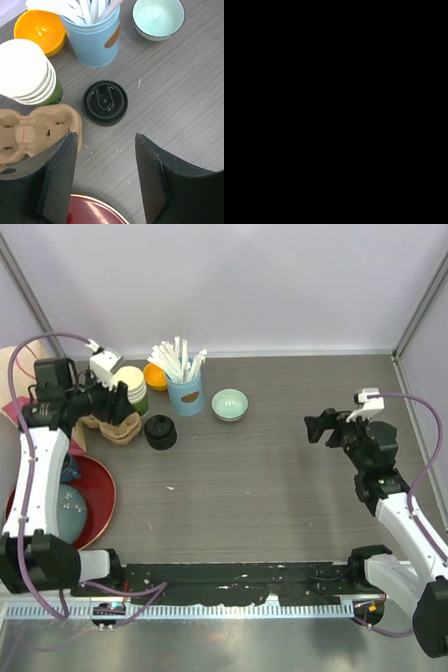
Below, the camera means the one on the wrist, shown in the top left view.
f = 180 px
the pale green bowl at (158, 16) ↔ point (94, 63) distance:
188 millimetres.
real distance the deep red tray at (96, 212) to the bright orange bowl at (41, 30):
420 millimetres.
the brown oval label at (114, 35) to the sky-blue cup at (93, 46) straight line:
47 millimetres.
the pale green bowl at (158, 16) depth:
426 millimetres.
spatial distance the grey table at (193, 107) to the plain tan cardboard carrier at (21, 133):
365 millimetres.
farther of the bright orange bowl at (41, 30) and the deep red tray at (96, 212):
The bright orange bowl.
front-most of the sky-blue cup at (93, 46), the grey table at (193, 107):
The sky-blue cup.
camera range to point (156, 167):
84 millimetres.
